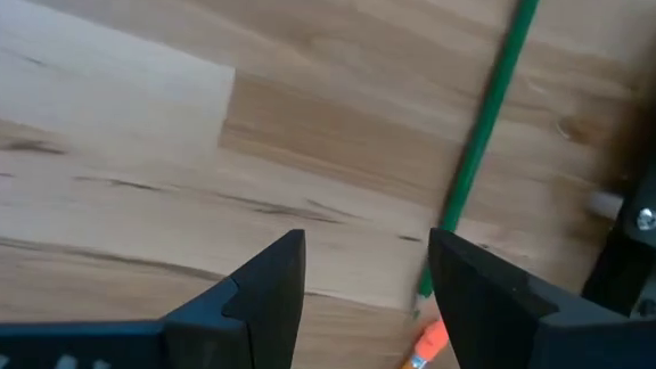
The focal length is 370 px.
What's the camera's distance to the green pencil seen at (484, 123) (m)?
~0.165 meters.
the point at (543, 84) further than 0.1 meters from cam
Yes or no?
Yes.
Is the point at (497, 301) nearer the camera than the point at (350, 253), or is it the reverse?
The point at (497, 301).
What's the depth to the point at (201, 284) (m)?
~0.169 meters.
How far from the camera would you say the point at (139, 220) is (m)?
~0.158 meters.
Distance of the point at (398, 263) from the lens (m)?
~0.181 meters.
Please tell me the depth of the point at (111, 253) as seen from the camera. Measure in m.
~0.160 meters.
